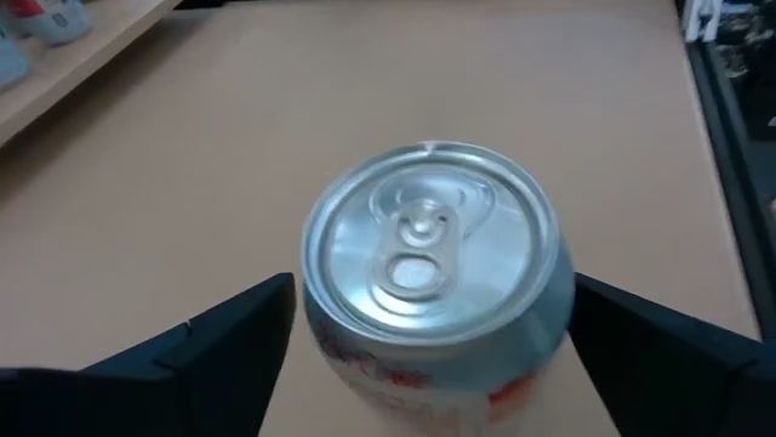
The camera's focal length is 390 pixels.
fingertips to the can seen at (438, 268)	27 mm
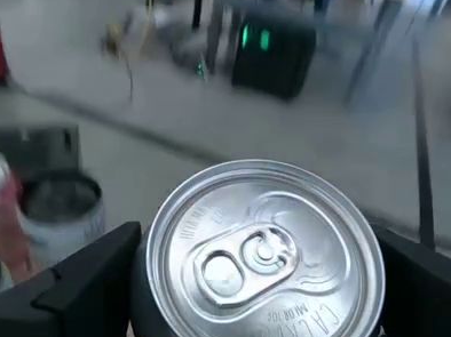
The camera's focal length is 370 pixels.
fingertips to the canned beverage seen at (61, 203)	183 mm
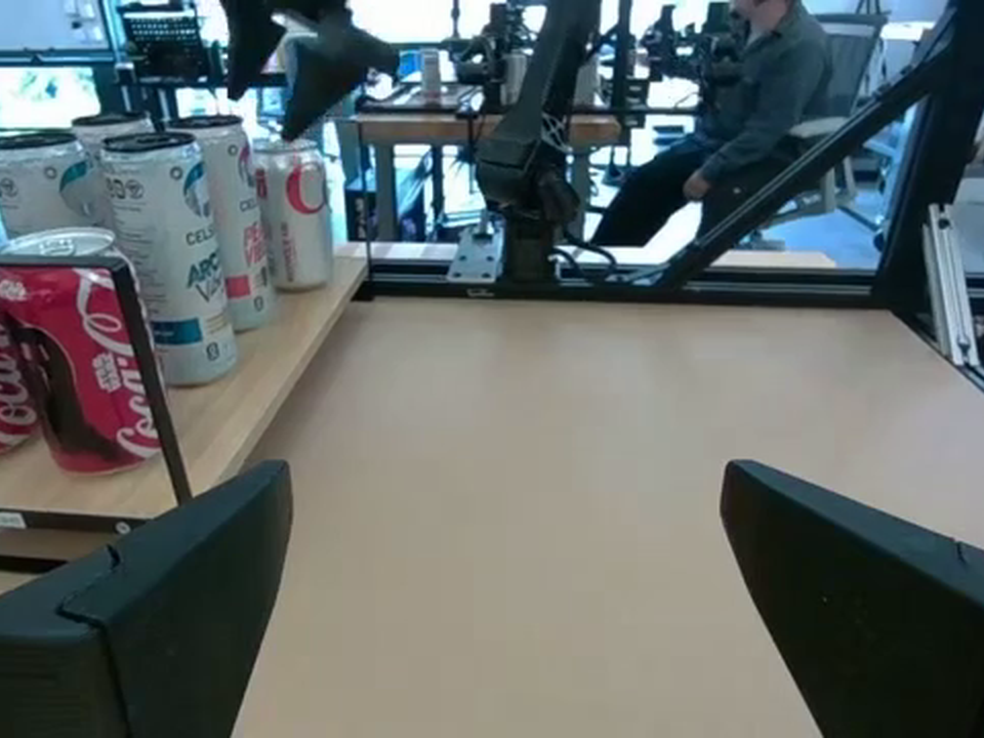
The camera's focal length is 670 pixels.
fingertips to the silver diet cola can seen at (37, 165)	410 mm
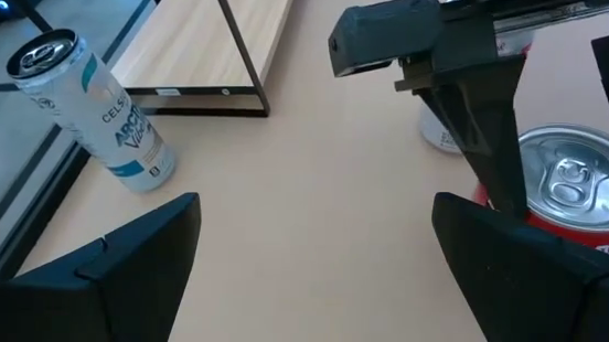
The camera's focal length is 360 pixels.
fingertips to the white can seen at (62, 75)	227 mm
